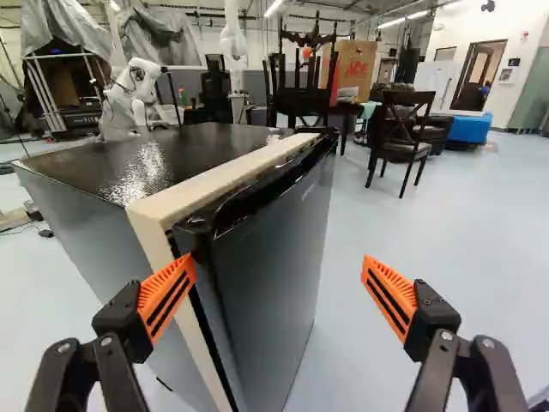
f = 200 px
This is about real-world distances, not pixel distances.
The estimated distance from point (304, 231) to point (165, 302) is 0.337 meters.
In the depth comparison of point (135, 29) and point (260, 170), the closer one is point (260, 170).
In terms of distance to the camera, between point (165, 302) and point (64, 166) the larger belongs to point (64, 166).
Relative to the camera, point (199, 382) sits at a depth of 0.388 meters.
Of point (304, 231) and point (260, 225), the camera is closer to point (260, 225).
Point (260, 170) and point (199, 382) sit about 0.418 meters from each other.
